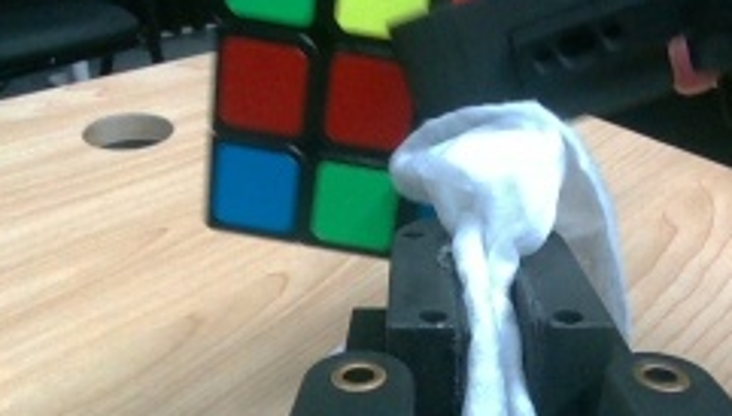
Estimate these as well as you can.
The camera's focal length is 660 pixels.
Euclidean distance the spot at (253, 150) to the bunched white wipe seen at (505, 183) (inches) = 1.9
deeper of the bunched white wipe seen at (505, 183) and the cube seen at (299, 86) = cube
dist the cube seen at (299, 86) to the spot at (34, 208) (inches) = 9.9
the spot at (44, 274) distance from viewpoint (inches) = 11.0
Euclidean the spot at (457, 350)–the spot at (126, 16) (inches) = 46.1
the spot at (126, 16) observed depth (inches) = 44.5
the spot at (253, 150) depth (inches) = 4.7
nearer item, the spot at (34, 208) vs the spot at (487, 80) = spot at (487, 80)
